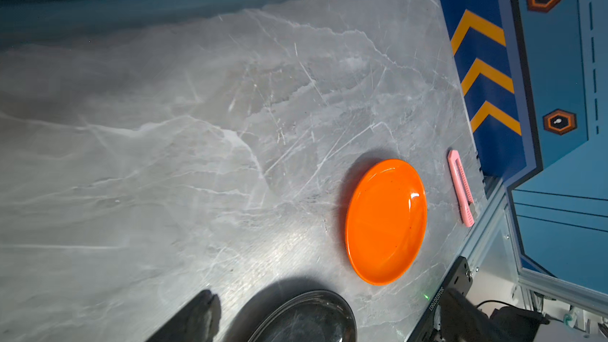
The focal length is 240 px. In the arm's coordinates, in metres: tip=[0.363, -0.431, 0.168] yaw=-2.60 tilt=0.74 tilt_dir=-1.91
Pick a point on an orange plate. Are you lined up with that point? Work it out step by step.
Orange plate: at (387, 211)
Spot straight below the gripper: (229, 223)
Offset right in the image ≈ 0.203 m
Offset up in the image ≈ -0.014 m, after correcting for the viewing angle (in raw pixels, the point is above the landing spot)
Image right, in the arm's axes = (cos(yaw), sin(yaw)) = (cos(-2.60), sin(-2.60)) = (-0.857, -0.516)
Image up, in the arm's axes = (-sin(yaw), cos(yaw)) = (0.516, -0.857)
Move = offset right × image right + offset up × image up = 0.203 × (-0.857, -0.516) + (-0.014) × (0.516, -0.857) = (-0.181, -0.093) m
Target = tip + move = (0.363, -0.431) + (-0.181, -0.093) = (0.182, -0.524) m
Length of the move = √((-0.181)² + (-0.093)²) = 0.203 m
Lined up (within 0.02 m)? 0.203 ≥ 0.02, so no
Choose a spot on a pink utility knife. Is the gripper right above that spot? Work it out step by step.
Pink utility knife: at (461, 186)
Spot straight below the gripper: (229, 223)
Offset right in the image ≈ 0.386 m
Offset up in the image ≈ 0.009 m
Image right, in the arm's axes = (cos(yaw), sin(yaw)) = (cos(-2.60), sin(-2.60)) = (-0.857, -0.516)
Image up, in the arm's axes = (-sin(yaw), cos(yaw)) = (0.516, -0.857)
Move = offset right × image right + offset up × image up = 0.386 × (-0.857, -0.516) + 0.009 × (0.516, -0.857) = (-0.326, -0.207) m
Target = tip + move = (0.363, -0.431) + (-0.326, -0.207) = (0.037, -0.638) m
Length of the move = √((-0.326)² + (-0.207)²) = 0.386 m
Lined up (within 0.02 m)? 0.386 ≥ 0.02, so no
